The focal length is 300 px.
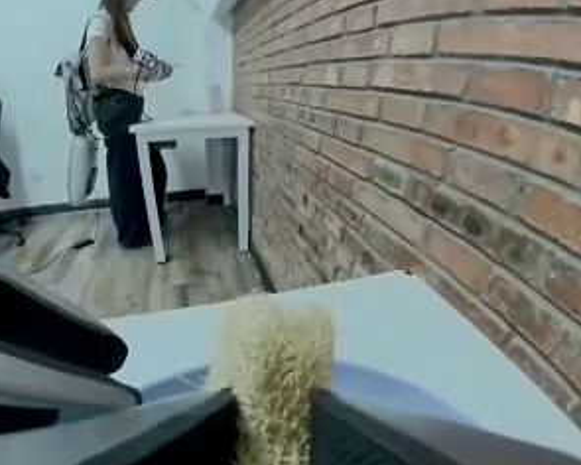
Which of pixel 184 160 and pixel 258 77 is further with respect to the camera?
pixel 184 160

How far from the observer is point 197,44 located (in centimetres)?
186.9

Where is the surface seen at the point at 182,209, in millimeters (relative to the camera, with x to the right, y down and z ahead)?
(-884, -190, 2344)

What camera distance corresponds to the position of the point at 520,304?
30.2cm

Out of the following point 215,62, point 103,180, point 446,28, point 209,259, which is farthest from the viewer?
point 103,180

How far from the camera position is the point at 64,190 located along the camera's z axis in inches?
81.61

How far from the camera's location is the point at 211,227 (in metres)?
2.106

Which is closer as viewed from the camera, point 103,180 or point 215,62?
point 215,62

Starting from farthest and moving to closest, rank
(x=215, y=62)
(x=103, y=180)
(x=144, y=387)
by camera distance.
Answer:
(x=103, y=180) → (x=215, y=62) → (x=144, y=387)

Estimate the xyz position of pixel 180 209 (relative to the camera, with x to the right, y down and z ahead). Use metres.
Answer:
(-0.900, -0.190, 2.342)

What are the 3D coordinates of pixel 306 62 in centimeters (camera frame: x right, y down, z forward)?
(5.0, -49.5, 80.7)

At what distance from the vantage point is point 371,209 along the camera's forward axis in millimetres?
591

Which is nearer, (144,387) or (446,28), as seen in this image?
(144,387)

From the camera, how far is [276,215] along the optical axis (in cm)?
123.5

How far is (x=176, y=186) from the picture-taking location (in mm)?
2406

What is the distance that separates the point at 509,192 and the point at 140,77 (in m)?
1.609

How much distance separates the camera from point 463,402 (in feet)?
0.583

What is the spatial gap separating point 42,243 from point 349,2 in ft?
7.782

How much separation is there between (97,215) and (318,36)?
2.257 metres

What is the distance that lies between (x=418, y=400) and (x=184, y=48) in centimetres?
235.6

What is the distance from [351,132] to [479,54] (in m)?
0.333

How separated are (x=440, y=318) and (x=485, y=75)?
0.986 ft

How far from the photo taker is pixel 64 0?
1.459 m
